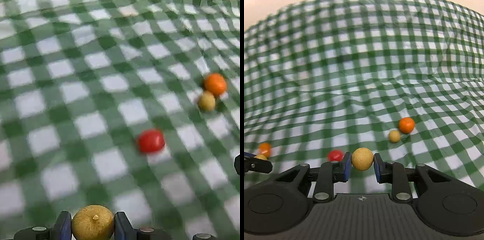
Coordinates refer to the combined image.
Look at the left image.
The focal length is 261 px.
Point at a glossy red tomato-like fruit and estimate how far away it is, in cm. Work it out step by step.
Pixel: (150, 141)
Edges: (138, 145), (164, 138)
Size in the image = √((164 - 138)² + (145 - 138)²) = 27 px
Real size ≈ 3.2 cm
Distance = focal length · real size / size in the image = 261 · 3.2 / 27 = 30.9 cm
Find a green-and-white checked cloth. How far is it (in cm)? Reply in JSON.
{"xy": [65, 68], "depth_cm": 36.9}
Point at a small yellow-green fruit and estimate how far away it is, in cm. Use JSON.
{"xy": [206, 100], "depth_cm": 35.0}
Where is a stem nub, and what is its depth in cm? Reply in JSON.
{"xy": [95, 216], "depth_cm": 13.2}
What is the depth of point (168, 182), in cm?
28.7
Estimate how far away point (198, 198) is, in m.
0.279
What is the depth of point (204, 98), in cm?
35.1
